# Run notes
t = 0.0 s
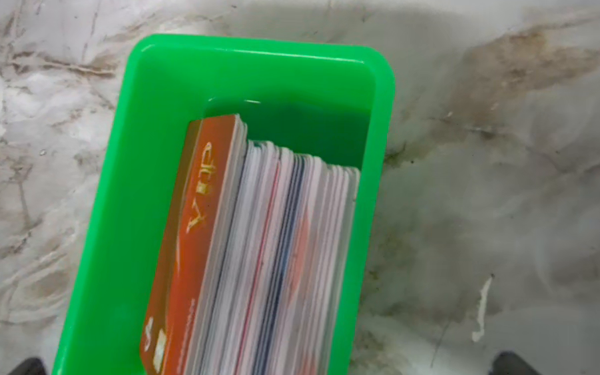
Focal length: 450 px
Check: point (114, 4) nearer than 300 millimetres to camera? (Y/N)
Y.
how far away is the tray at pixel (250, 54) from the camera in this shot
Roughly 137 millimetres from the viewpoint.
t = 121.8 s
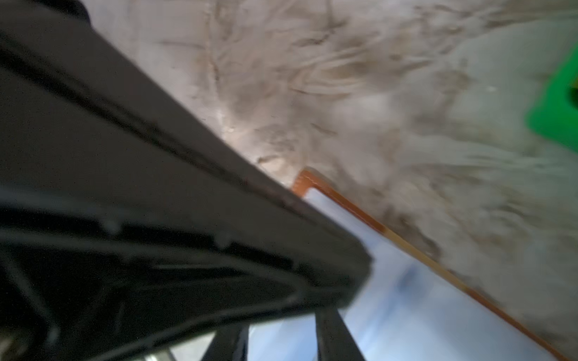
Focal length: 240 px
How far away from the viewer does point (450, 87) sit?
Its depth is about 126 millimetres.
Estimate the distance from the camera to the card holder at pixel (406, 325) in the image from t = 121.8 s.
131 millimetres or so.
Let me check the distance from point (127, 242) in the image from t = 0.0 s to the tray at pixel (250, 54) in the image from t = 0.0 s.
My estimate is 81 millimetres.
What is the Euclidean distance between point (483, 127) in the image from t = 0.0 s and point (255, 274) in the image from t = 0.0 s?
I get 86 millimetres.
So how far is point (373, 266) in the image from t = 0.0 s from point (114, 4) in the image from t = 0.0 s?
Estimated: 171 millimetres.
